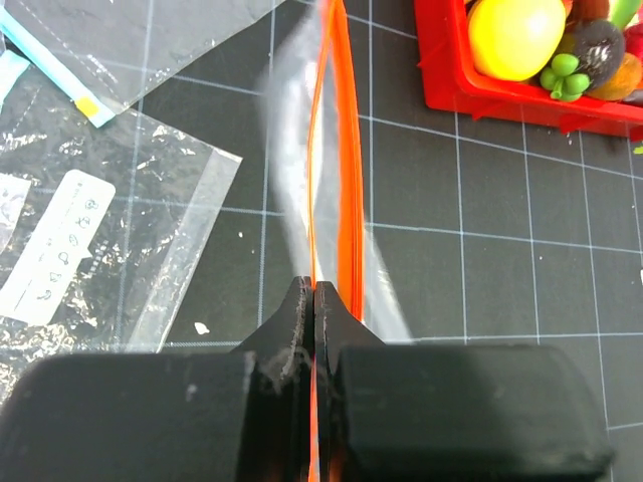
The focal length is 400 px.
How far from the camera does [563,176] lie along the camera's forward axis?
1.615 ft

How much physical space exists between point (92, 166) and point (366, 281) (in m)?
0.241

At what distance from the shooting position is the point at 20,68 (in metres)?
0.277

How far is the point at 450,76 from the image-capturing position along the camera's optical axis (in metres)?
0.373

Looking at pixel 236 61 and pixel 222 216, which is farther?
pixel 236 61

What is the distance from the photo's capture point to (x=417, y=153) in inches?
16.07

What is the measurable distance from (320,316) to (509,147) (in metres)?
0.439

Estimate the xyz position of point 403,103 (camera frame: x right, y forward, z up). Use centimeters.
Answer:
(8.4, 41.1, 14.5)

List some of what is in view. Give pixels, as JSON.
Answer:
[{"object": "zipper", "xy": [347, 151]}]

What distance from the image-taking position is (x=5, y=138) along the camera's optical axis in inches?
10.57

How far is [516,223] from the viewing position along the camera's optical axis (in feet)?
1.472

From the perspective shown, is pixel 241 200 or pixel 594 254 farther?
pixel 594 254

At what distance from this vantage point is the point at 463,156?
0.432 meters

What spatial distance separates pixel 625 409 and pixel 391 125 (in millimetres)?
444

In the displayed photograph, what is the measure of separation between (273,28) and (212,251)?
216mm

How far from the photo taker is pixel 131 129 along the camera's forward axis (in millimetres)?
302

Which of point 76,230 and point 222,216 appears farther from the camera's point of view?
point 222,216

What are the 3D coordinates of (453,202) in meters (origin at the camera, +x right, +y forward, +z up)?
(0.139, 0.417, 0.043)
